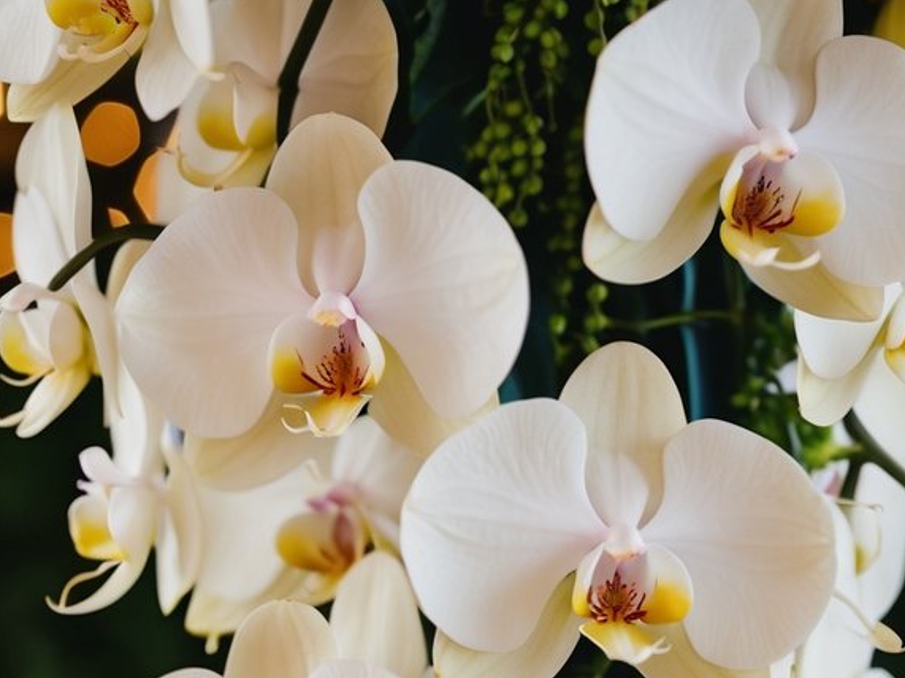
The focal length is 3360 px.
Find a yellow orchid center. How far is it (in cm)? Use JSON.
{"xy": [327, 366], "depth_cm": 79.5}
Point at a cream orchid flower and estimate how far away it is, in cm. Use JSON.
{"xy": [617, 544], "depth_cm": 78.4}
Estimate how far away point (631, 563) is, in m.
0.79
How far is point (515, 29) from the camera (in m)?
0.84
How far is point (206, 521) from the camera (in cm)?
89.7
